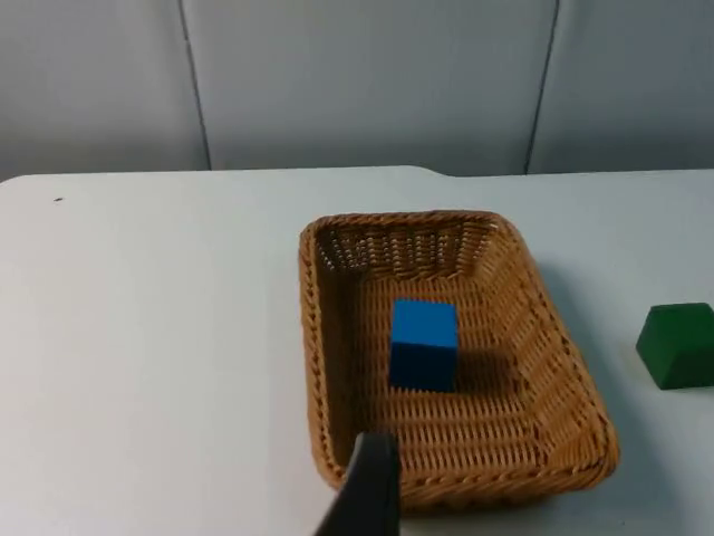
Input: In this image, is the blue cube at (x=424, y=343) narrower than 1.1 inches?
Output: Nope
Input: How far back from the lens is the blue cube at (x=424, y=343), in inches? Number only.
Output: 20.0
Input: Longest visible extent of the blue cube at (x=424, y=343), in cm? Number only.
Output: 6.9
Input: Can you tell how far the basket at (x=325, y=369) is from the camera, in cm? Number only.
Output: 48.9
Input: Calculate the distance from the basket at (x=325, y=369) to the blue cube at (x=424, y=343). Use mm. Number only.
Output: 77
